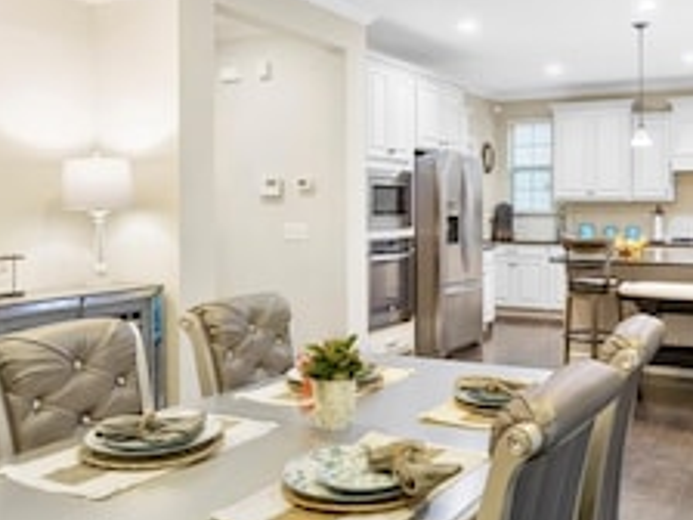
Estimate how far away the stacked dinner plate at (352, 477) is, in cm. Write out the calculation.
Edge pixels: (280, 485), (402, 485)
Real span ≈ 22.3 cm
Span in pixels = 402 - 280 = 122 px
Focal length ≈ 750 px
Depth = focal length × real span / span in pixels = 750 × 22.3 / 122 = 137.1 cm
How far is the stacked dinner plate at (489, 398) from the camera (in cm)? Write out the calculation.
Edge pixels: (455, 386), (520, 397)
Real span ≈ 17.3 cm
Span in pixels = √((520 - 455)² + (397 - 386)²) = 66 px
Depth = focal length × real span / span in pixels = 750 × 17.3 / 66 = 196.6 cm
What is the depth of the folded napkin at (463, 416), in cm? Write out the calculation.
Edge pixels: (421, 413), (494, 424)
Real span ≈ 18.5 cm
Span in pixels = √((494 - 421)² + (424 - 413)²) = 74 px
Depth = focal length × real span / span in pixels = 750 × 18.5 / 74 = 187.5 cm
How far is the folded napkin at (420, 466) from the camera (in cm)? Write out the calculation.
Edge pixels: (369, 465), (461, 465)
Real span ≈ 17.8 cm
Span in pixels = 461 - 369 = 92 px
Depth = focal length × real span / span in pixels = 750 × 17.8 / 92 = 145.1 cm
